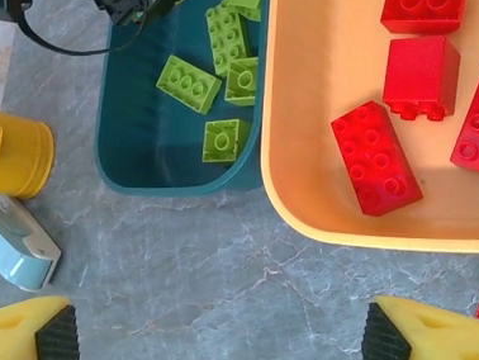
Prompt: If this photo were printed on thin paper and viewed from the front, which side would the red lego at pixel (x=385, y=186) be on, right or left?
Response: right

Prompt: Would the long red plastic brick at pixel (x=425, y=4) be right of centre in a horizontally flipped copy of this image?
Response: no

